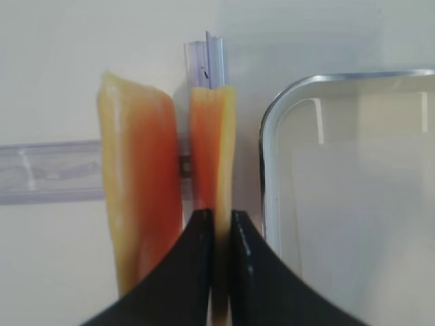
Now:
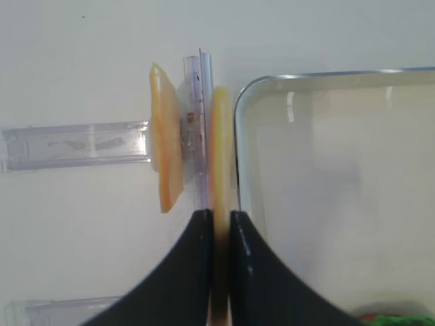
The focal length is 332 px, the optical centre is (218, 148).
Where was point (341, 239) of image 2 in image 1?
[413, 309]
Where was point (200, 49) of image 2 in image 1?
[208, 33]
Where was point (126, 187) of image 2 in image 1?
[105, 230]
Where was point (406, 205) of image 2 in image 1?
out of view
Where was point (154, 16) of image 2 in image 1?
out of view
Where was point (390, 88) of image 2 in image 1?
out of view
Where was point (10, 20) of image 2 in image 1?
out of view
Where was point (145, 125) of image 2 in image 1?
hidden
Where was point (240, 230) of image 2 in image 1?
on the gripper
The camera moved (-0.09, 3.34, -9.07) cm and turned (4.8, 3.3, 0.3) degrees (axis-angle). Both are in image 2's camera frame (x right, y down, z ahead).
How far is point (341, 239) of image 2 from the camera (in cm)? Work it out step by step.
Same point in image 1: (413, 309)
Lens distortion: small
With the camera's turn undone = (413, 309) rotated by (-4.8, -3.3, -0.3) degrees = (397, 338)
Parallax in y = 338 − 239 = 99 px
Pixels from centre = 338 − 148 = 190 px
Depth = (focal length × move down − pixels from centre × move ahead) ÷ parallax = (332 × 3.34 − 190 × (-9.07)) ÷ 99 = (1108.88 − (-1723.3)) ÷ 99 = 2832.18 ÷ 99 = 28.6 cm
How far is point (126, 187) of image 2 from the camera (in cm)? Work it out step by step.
Same point in image 1: (105, 230)
Lens distortion: small
With the camera's turn undone = (105, 230) rotated by (-4.8, -3.3, -0.3) degrees = (81, 263)
Parallax in y = 263 − 187 = 76 px
Pixels from centre = 263 − 148 = 115 px
Depth = (focal length × move down − pixels from centre × move ahead) ÷ parallax = (332 × 3.34 − 115 × (-9.07)) ÷ 76 = (1108.88 − (-1043.05)) ÷ 76 = 2151.93 ÷ 76 = 28.3 cm
